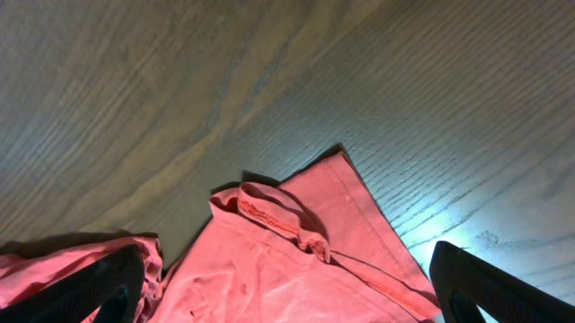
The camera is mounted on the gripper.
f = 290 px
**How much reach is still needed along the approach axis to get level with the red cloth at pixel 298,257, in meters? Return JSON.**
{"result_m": 0.120}

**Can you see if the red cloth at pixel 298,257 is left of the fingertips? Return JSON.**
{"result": false}

